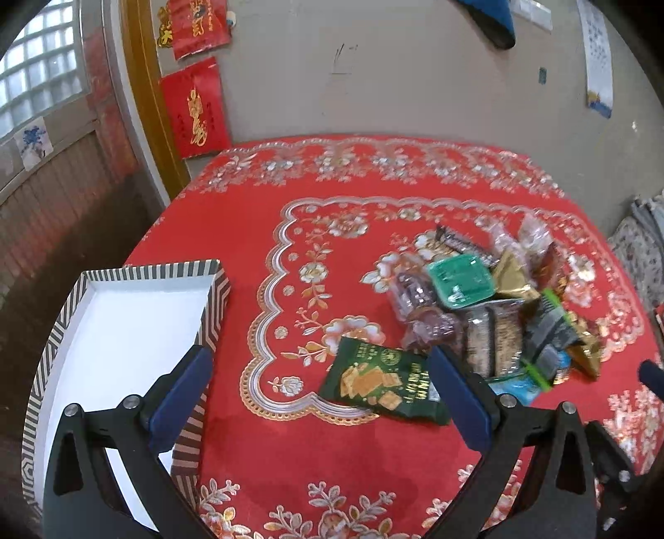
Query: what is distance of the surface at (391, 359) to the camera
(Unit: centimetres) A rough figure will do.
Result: Looks like 17 cm.
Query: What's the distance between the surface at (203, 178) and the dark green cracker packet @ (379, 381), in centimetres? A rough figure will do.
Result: Just about 47 cm.
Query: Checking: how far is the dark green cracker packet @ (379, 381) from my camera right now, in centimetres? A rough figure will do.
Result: 16 cm or so.
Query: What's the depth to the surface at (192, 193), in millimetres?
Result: About 407 mm from the camera.
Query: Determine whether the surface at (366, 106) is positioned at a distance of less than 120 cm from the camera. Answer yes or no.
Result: Yes
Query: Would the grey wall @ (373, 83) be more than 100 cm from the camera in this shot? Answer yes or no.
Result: No
